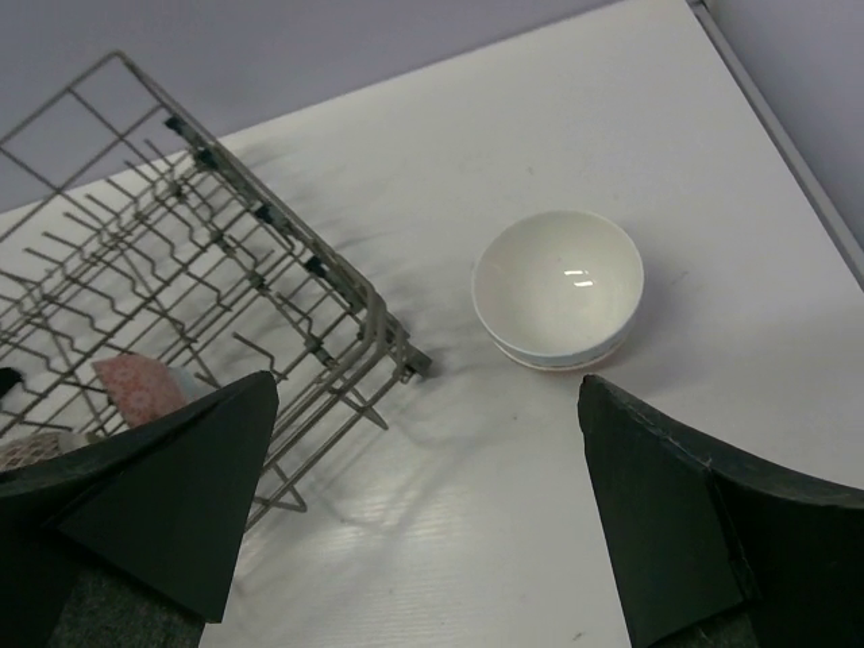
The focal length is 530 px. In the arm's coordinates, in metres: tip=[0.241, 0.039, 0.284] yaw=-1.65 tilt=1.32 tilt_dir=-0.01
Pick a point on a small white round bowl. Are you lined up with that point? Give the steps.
Small white round bowl: at (559, 280)
Going straight down, the gripper lands at: (541, 499)
Offset right in the picture ≈ 0.028 m
Offset up in the picture ≈ 0.172 m
Picture right, in the arm's axes = (cos(yaw), sin(yaw)) = (cos(-1.65), sin(-1.65)) = (-0.079, -0.997)
Picture up, in the arm's axes = (-sin(yaw), cos(yaw)) = (0.997, -0.079)
Move = offset right × picture right + offset up × picture up = 0.028 × (-0.079, -0.997) + 0.172 × (0.997, -0.079) = (0.169, -0.042) m
Goal = tip + move = (0.241, 0.039) + (0.169, -0.042) = (0.410, -0.003) m
Distance to move = √(0.169² + (-0.042)²) = 0.174 m
Lined up (within 0.02 m)? 0.174 ≥ 0.02, so no
